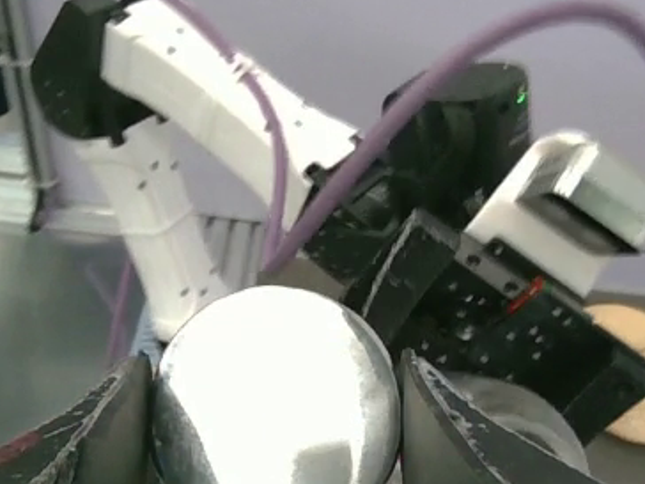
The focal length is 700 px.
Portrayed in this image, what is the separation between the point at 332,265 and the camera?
416mm

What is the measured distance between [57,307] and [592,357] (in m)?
0.669

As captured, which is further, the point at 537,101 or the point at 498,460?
the point at 537,101

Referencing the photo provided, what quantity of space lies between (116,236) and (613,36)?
63.7 cm

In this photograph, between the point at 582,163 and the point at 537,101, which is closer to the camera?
the point at 582,163

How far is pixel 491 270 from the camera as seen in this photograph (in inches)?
11.41

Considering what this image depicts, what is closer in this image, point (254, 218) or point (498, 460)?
point (498, 460)

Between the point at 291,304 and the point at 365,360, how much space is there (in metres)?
0.020

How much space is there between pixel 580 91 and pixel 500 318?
1.925ft

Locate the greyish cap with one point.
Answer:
[271,405]

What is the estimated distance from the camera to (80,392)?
28.47 inches

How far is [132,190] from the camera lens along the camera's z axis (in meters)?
0.542

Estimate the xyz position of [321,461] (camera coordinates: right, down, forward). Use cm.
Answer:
(0.0, 4.2, 13.1)

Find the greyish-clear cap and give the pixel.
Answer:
(275, 449)

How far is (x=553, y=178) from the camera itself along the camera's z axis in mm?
256

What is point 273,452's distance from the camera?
0.131 metres

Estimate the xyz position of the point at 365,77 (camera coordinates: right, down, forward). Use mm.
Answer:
(49, -186, 799)

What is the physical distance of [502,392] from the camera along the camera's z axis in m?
0.210

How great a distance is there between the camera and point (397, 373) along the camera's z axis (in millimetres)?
147
